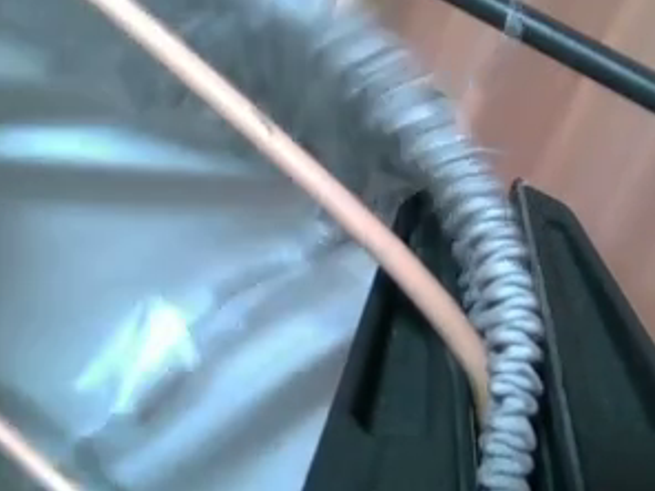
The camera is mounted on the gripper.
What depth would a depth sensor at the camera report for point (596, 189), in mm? It's roughly 652 millimetres from the lens.
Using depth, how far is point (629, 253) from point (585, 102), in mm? approx 154 millimetres
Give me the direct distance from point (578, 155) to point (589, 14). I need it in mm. ~128 millimetres
